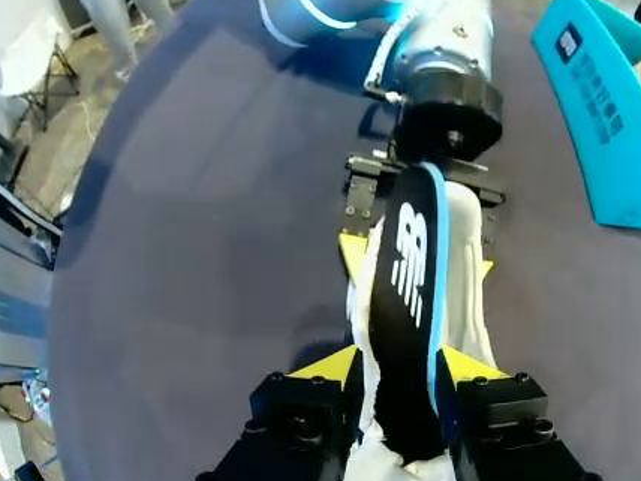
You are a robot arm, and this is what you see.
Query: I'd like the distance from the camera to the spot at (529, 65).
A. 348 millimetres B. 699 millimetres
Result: A
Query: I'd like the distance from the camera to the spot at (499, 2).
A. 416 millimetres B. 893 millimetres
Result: A
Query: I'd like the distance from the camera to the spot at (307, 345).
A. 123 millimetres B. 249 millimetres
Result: B
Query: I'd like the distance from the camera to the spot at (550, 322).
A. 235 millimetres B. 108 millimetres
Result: A
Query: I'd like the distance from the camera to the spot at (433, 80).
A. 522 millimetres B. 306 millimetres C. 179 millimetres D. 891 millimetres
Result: C
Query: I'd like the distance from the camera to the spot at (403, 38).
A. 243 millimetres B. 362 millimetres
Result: A
